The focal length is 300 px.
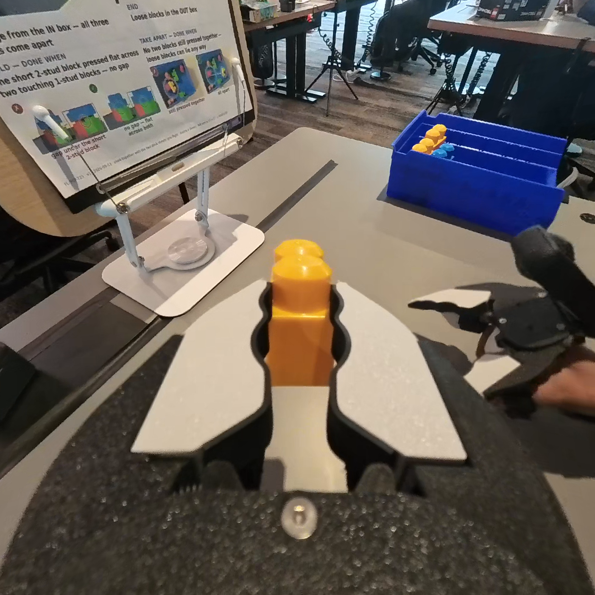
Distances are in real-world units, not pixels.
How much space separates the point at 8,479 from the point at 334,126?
2992mm

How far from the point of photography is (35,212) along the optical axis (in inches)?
10.85

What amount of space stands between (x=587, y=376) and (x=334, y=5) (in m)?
3.255

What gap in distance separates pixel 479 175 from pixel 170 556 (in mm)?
613

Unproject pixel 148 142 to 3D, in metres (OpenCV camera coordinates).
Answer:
(-0.158, -0.164, 0.332)

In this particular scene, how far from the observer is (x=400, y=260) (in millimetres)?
503

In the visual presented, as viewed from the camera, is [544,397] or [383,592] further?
[544,397]

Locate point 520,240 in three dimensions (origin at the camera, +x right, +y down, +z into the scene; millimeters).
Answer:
(173, -44, 235)

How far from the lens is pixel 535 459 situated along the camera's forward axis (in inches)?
12.05

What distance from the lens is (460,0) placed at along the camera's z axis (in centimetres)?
360.6

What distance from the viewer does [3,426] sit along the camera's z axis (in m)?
0.324

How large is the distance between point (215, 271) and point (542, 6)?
2007mm

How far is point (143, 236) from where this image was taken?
54.0 centimetres

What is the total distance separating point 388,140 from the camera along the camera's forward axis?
8.282 ft

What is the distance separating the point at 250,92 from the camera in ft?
1.431

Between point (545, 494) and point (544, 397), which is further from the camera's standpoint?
point (544, 397)

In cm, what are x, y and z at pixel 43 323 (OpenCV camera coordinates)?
(-34.0, 3.5, 41.3)

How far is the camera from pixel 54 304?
0.435m

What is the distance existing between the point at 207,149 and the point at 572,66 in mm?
1779

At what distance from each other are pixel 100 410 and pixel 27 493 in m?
0.338
